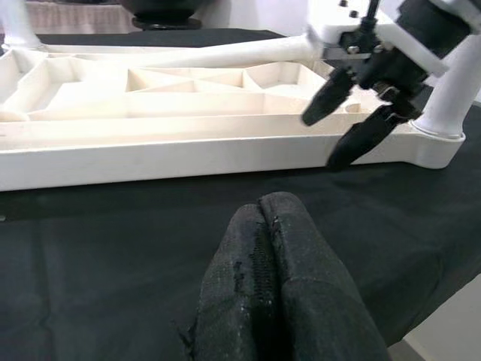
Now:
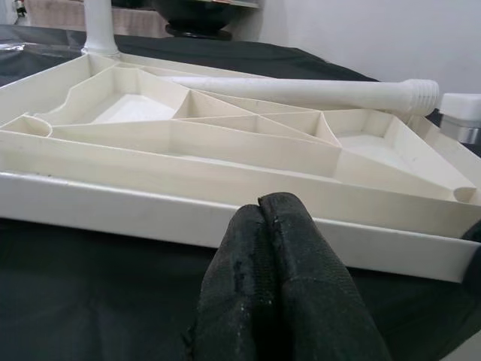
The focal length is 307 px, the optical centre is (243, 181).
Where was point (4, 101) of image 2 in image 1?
out of view
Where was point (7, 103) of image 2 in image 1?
out of view
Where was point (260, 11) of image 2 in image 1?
out of view
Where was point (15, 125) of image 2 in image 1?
out of view
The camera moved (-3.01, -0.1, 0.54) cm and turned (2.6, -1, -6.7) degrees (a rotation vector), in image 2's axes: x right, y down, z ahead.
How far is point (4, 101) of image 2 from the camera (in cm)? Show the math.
Same point in image 1: out of view, so can't triangulate
Depth ≈ 21.9 cm
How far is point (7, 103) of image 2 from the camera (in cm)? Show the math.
Same point in image 1: out of view, so can't triangulate
Depth ≈ 22.2 cm
